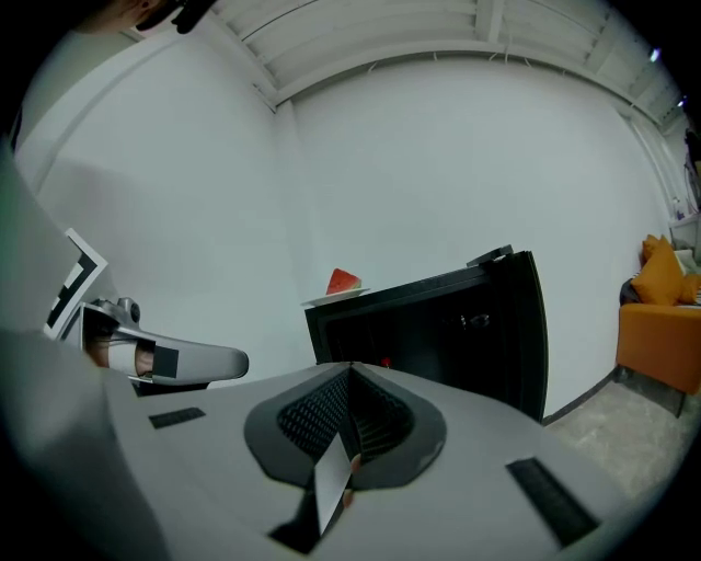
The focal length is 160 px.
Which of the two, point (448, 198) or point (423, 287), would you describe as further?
point (448, 198)

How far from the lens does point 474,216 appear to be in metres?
0.568

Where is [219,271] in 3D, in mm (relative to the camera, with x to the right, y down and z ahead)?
(-399, -32, 423)

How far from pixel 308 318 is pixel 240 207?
55.2 centimetres

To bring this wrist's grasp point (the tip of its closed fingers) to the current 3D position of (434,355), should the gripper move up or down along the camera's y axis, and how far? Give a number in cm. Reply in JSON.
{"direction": "down", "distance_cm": 20.4}

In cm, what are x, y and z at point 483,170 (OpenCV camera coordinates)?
(60.3, -50.9, 54.9)

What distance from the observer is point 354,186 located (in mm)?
726

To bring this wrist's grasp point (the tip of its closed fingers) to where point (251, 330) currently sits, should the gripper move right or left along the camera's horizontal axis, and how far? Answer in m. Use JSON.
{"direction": "left", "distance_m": 0.317}

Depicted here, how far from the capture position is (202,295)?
0.356 meters

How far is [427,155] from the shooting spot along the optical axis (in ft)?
2.067

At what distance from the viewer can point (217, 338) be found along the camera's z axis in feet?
1.199

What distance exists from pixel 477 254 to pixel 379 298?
1.825 feet

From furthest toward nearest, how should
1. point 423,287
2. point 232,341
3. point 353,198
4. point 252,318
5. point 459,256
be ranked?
point 353,198, point 459,256, point 252,318, point 232,341, point 423,287

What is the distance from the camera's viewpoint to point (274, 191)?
766mm

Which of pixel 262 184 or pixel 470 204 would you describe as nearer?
pixel 470 204

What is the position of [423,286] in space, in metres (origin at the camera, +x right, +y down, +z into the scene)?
(0.118, 0.008, 0.258)

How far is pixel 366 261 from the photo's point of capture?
0.698 m

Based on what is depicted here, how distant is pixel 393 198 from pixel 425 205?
5.53 inches

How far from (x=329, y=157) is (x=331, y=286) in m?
0.819

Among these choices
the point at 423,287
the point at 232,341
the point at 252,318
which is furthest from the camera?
the point at 252,318

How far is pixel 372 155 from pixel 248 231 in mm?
689

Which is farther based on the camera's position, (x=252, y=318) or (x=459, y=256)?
(x=459, y=256)

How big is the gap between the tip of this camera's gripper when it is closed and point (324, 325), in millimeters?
200

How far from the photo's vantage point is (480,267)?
233 mm

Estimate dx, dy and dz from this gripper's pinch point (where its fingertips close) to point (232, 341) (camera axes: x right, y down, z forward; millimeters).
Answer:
(-337, 120, 298)

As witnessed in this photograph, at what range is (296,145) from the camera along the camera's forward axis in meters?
0.832

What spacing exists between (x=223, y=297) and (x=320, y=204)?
0.598 m
